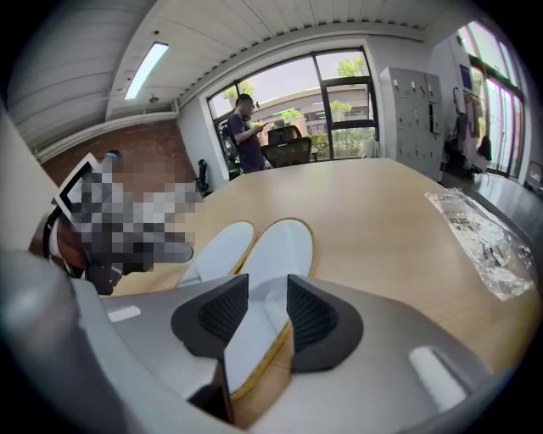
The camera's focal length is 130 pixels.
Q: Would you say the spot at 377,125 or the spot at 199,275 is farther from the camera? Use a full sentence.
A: For the spot at 377,125 versus the spot at 199,275, the deeper object is the spot at 377,125.
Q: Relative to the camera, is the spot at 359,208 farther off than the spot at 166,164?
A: no
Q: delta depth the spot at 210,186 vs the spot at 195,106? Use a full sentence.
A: The range offset of the spot at 210,186 beyond the spot at 195,106 is 1.18 metres.
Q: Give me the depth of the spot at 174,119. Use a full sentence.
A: The camera sees the spot at 174,119 at a depth of 2.57 metres.
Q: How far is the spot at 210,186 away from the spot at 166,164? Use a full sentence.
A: The distance from the spot at 210,186 to the spot at 166,164 is 1.34 metres.
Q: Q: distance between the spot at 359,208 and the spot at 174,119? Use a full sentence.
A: The spot at 174,119 lies at a distance from the spot at 359,208 of about 4.54 metres.
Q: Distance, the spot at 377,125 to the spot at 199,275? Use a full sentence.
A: In the real scene, the spot at 377,125 and the spot at 199,275 are separated by 2.95 metres, point to point.
